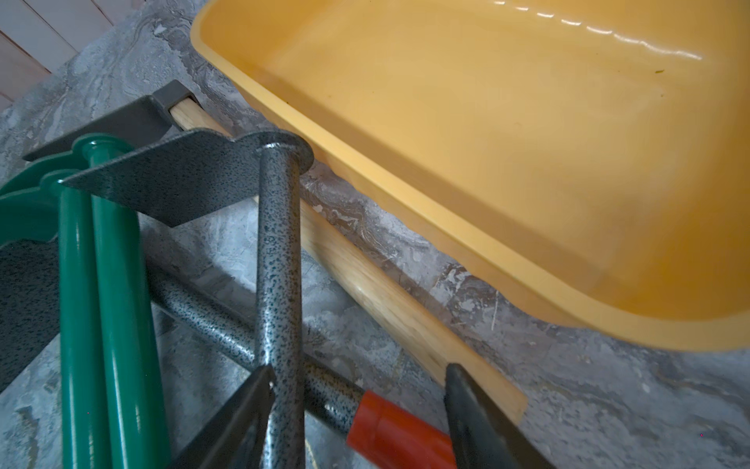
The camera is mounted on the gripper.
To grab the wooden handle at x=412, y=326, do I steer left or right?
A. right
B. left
A
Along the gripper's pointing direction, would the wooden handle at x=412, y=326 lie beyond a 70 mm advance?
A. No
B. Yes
A
